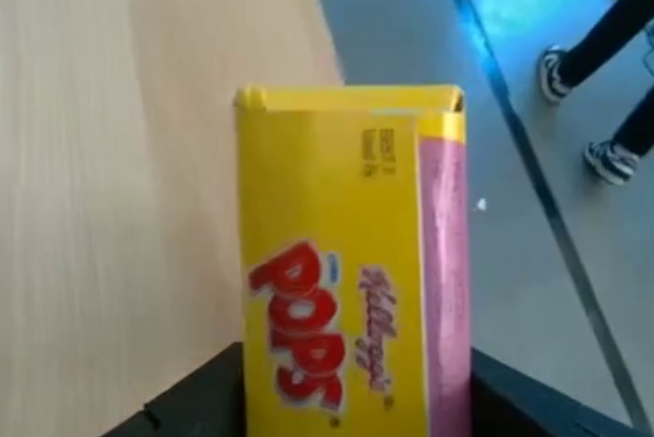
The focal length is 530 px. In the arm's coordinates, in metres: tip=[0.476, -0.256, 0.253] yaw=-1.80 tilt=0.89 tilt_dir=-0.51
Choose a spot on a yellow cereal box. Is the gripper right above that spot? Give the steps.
Yellow cereal box: at (352, 153)
Spot straight below the gripper: (356, 362)
Error right in the image ≈ -0.016 m
Error up in the image ≈ 0.021 m
Image right, in the arm's axes = (cos(yaw), sin(yaw)) = (cos(-1.80), sin(-1.80)) = (-0.227, -0.974)
Image up, in the arm's axes = (-sin(yaw), cos(yaw)) = (0.974, -0.227)
Move = error right * image right + error up * image up = -0.016 * (-0.227, -0.974) + 0.021 * (0.974, -0.227) = (0.024, 0.011) m
Goal = tip + move = (0.476, -0.256) + (0.024, 0.011) = (0.500, -0.245) m
Distance to move = sqrt(0.024^2 + 0.011^2) = 0.026 m
Lined up (within 0.02 m)? 0.026 >= 0.02, so no
